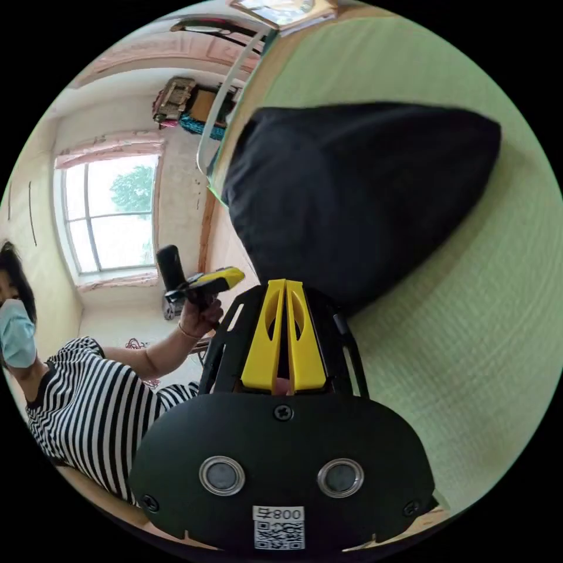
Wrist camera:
closest between the surface at (134, 301) and the surface at (302, 200):
The surface at (302, 200).
the surface at (352, 250) camera distance:
5.2 inches.
the surface at (151, 187) camera depth:
71.7 inches.
